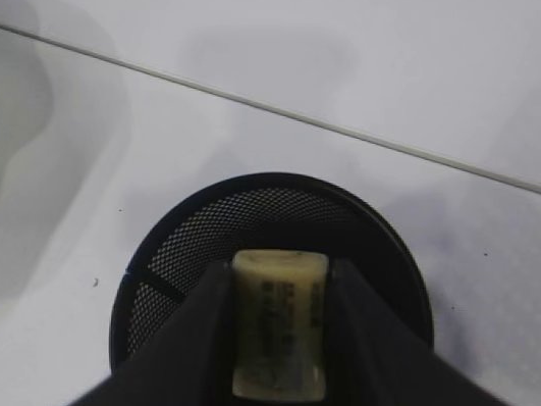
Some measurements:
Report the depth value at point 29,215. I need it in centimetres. 26.1 cm
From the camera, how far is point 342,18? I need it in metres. 0.286 m
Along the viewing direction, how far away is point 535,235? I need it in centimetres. 23.4 cm
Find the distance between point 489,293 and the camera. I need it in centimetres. 22.8 cm
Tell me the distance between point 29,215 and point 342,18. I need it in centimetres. 20.2 cm
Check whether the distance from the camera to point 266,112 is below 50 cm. Yep
